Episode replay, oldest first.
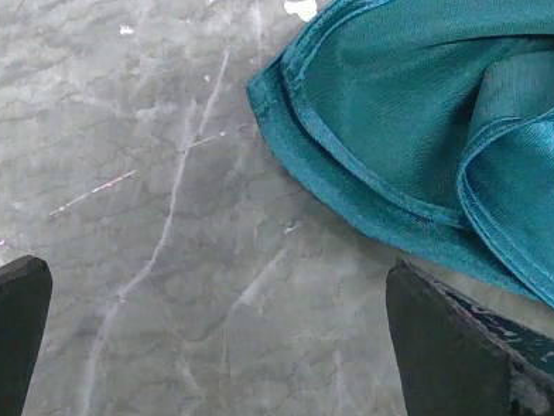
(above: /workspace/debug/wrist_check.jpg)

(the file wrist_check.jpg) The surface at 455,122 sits 198 millimeters from the camera.
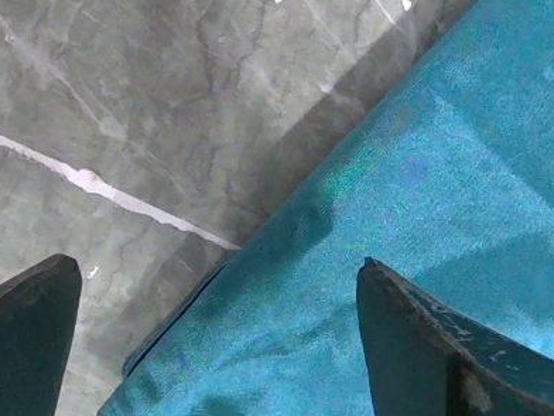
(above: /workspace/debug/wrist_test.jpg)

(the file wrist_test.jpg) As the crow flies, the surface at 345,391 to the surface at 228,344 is 53 millimeters.
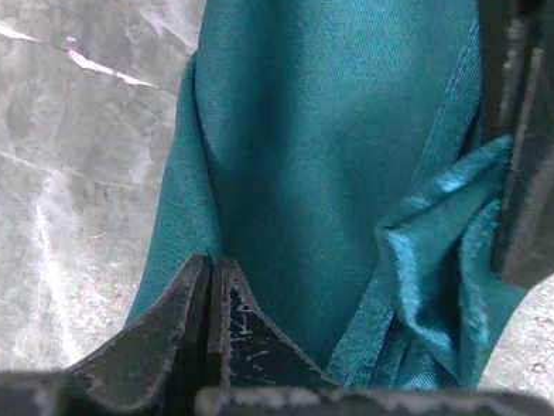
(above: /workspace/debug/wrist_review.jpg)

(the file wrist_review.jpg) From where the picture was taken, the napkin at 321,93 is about 160 millimeters away.
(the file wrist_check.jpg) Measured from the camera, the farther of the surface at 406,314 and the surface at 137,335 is the surface at 137,335.
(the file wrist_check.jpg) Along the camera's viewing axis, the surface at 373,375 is 178 millimeters out.
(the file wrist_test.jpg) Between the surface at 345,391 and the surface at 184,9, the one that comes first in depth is the surface at 184,9.
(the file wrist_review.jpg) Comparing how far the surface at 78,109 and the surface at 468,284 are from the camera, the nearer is the surface at 468,284.
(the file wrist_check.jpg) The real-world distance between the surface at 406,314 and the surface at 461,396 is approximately 33 millimeters.
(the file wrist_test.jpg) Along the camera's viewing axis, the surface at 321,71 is 170 millimeters out.
